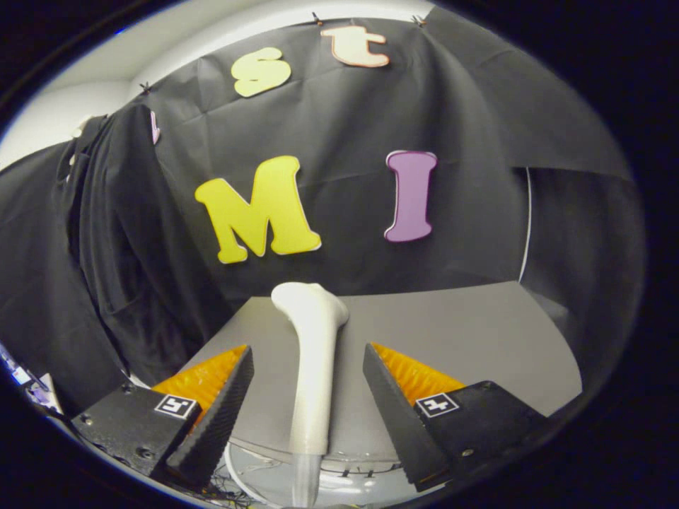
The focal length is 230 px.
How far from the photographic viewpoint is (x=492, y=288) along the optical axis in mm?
306

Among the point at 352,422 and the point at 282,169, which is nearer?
the point at 352,422

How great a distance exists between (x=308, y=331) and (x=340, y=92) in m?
0.69

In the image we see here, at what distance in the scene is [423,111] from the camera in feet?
1.62

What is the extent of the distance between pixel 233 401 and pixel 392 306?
0.30m

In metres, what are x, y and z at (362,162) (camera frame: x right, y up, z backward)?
(0.070, 0.290, -0.584)

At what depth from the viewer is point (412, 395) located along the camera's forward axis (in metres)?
0.08

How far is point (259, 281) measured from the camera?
76.8 centimetres

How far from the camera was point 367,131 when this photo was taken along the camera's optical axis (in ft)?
1.78

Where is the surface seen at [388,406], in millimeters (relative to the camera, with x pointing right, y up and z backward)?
(27, -84, -85)

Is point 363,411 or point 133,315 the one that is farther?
point 133,315

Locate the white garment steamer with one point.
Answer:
(311,353)

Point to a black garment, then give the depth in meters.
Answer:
[118, 247], 0.190 meters

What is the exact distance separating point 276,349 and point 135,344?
250mm

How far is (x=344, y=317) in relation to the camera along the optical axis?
0.31 metres

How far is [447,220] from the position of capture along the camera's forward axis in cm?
62.9

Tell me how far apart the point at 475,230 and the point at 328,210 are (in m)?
0.47

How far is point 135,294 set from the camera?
21.3 centimetres
